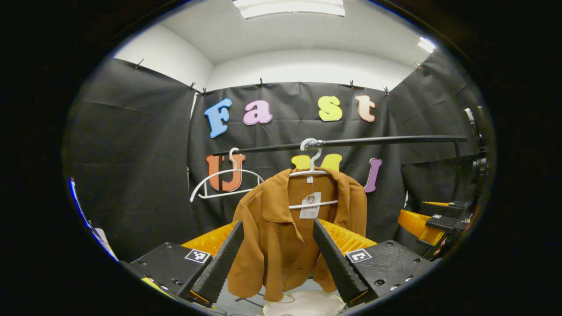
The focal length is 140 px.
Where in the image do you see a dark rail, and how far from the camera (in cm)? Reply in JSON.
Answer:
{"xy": [386, 140], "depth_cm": 24.0}

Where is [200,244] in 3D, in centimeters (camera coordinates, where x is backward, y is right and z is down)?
(-8.0, -6.4, 7.7)

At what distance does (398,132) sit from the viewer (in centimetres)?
70.5

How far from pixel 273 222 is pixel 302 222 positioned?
9.0 cm

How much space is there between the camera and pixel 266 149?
0.419 m

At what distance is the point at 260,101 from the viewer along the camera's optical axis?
1006mm

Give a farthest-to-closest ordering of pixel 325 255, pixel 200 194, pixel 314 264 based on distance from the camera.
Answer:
pixel 200 194 → pixel 314 264 → pixel 325 255

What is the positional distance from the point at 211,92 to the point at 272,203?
137.3cm

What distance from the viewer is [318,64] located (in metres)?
1.285

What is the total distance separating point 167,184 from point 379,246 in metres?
1.118

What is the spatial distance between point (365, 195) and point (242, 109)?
41.41 inches

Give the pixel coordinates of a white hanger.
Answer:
[312, 173]

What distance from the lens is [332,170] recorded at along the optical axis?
33.9 centimetres

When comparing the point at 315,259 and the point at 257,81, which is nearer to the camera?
the point at 315,259

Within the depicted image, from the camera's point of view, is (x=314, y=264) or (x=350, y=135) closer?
(x=314, y=264)

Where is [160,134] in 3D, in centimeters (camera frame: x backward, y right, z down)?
(-75.0, -88.8, -21.7)

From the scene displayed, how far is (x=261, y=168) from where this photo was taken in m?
0.928

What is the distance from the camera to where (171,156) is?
81.9 centimetres

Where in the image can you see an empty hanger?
(224, 181)

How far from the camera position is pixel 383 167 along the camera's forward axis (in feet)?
2.465
